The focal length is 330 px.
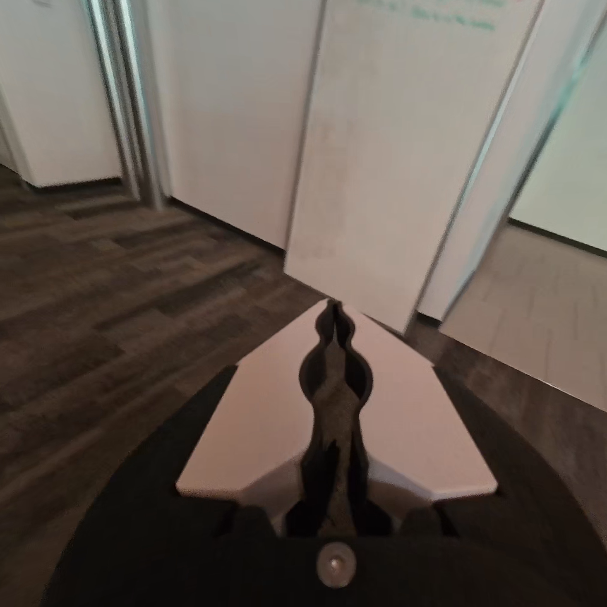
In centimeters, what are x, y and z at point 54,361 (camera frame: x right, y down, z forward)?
(-94.2, 23.7, 138.8)

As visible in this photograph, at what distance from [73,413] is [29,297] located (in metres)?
0.778

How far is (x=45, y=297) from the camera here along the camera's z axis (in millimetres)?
1704

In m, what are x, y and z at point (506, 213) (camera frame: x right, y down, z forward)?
(1.712, -0.735, 2.692)

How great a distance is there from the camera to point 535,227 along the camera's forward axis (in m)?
3.632

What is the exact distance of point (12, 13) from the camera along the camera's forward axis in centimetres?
217.9

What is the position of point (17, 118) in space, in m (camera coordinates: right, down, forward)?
(-1.684, -1.082, 2.348)

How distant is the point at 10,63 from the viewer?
2.242 meters

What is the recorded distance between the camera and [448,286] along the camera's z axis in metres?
1.689

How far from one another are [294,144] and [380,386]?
6.744ft

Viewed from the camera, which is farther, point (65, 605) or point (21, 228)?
point (21, 228)

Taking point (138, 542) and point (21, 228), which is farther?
point (21, 228)

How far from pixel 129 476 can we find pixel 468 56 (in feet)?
5.542

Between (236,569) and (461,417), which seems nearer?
(236,569)

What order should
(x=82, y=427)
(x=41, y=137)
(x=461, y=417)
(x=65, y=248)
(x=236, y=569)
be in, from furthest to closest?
(x=41, y=137) → (x=65, y=248) → (x=82, y=427) → (x=461, y=417) → (x=236, y=569)

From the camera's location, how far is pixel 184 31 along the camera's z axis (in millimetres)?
2100

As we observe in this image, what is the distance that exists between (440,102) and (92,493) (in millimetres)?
1837

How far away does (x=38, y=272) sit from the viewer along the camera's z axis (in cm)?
185.4

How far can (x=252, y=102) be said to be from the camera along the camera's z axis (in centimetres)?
200.7

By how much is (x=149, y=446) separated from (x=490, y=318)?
7.555 feet

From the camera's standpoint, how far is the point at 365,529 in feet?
3.044

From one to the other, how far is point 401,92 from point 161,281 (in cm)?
148.0

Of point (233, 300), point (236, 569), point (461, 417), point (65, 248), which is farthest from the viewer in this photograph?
point (65, 248)
